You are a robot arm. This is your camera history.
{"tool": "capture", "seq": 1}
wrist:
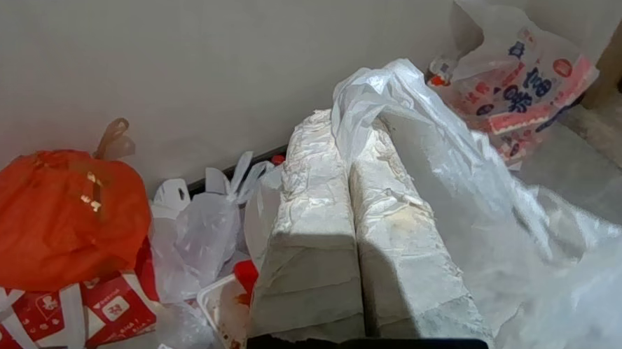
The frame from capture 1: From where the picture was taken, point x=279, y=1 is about 69.0 centimetres away.
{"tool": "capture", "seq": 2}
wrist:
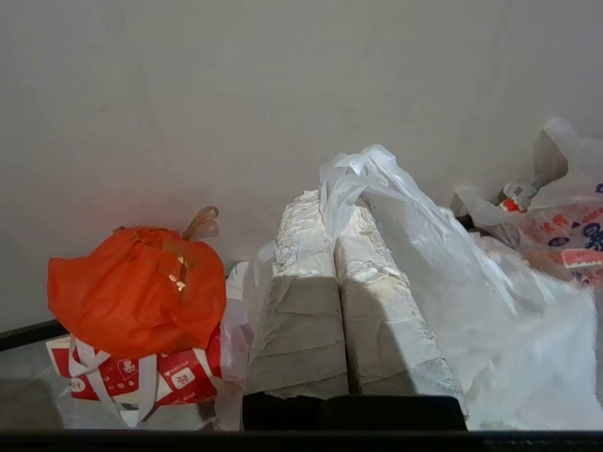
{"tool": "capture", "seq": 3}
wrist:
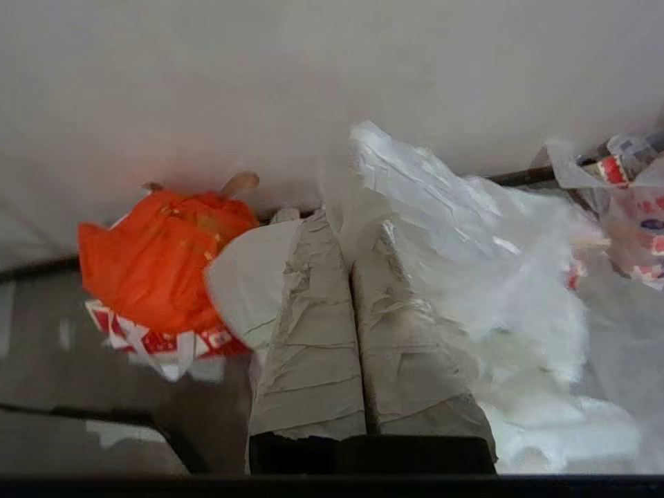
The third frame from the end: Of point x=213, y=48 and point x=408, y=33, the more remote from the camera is point x=408, y=33.
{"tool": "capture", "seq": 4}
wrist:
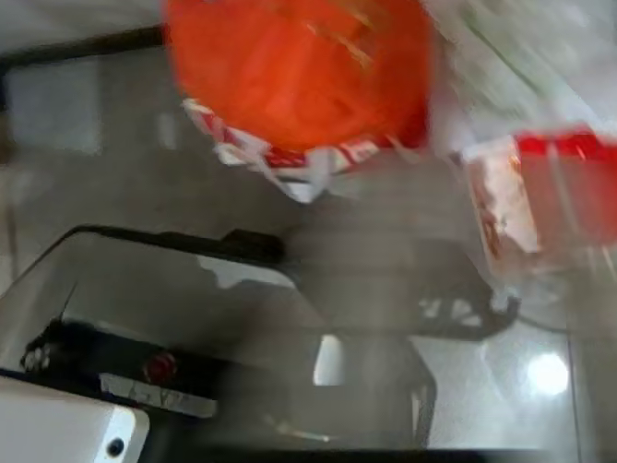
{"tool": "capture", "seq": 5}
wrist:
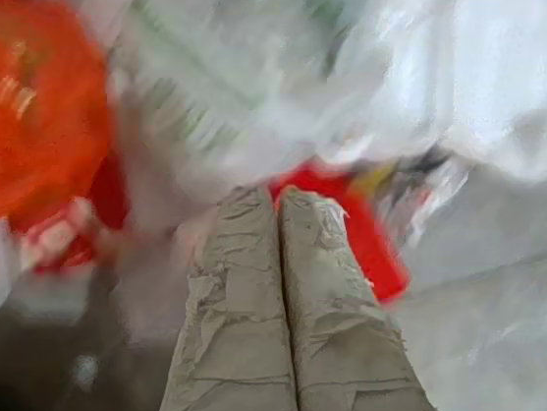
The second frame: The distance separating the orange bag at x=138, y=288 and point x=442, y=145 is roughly 57.6 centimetres.
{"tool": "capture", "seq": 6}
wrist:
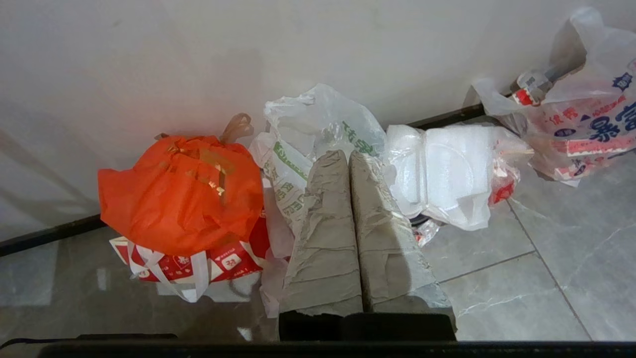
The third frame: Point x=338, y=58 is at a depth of 49.9 centimetres.
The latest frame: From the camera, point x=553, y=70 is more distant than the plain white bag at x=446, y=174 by 13.8 centimetres.
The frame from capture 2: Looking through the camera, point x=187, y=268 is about 60.1 centimetres away.
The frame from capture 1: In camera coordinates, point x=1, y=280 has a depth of 54.1 centimetres.
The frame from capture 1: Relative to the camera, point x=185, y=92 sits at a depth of 72.7 centimetres.
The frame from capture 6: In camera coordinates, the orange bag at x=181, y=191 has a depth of 47.6 centimetres.
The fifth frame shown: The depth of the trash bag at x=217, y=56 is 47.8 centimetres.
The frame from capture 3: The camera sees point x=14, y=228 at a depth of 68.5 centimetres.
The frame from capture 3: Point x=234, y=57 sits 46.2 centimetres from the camera.
